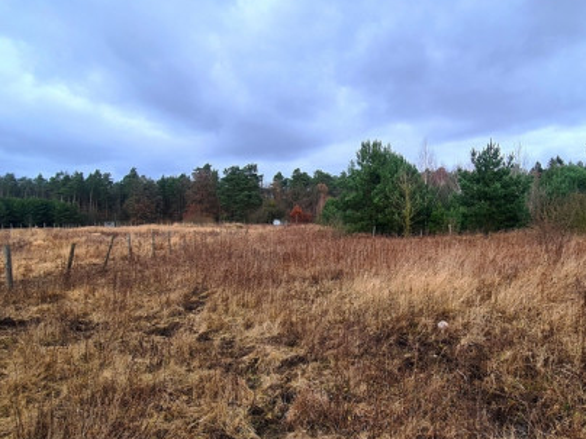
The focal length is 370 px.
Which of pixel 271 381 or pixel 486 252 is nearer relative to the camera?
pixel 271 381

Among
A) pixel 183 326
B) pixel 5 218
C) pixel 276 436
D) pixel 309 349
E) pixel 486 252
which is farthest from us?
pixel 5 218

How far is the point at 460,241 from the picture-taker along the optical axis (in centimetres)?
1430

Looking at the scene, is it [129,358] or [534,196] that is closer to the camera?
[129,358]

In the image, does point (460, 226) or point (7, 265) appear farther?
point (460, 226)

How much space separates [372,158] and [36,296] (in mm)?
18636

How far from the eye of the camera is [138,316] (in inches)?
243

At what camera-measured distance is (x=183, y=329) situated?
5477 millimetres

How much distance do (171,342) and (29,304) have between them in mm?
3974

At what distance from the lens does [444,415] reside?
115 inches

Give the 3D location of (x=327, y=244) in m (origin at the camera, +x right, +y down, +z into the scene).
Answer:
(1.11, 0.90, 13.14)

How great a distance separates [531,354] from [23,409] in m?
4.92

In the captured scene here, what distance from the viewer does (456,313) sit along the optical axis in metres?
5.50

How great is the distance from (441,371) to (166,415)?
2.74 metres

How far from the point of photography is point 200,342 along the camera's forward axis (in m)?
4.98

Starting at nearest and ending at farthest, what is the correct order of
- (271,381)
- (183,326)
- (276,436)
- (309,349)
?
(276,436) → (271,381) → (309,349) → (183,326)

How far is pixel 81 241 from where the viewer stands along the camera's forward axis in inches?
838

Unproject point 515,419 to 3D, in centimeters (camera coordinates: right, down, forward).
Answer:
(176, 161, 310)

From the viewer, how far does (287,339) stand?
504 cm

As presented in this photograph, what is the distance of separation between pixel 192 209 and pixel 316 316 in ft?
213

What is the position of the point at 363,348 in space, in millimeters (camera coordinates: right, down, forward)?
(818, 1564, 4538)

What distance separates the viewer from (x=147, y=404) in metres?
3.11

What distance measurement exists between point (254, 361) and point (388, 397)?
1724mm
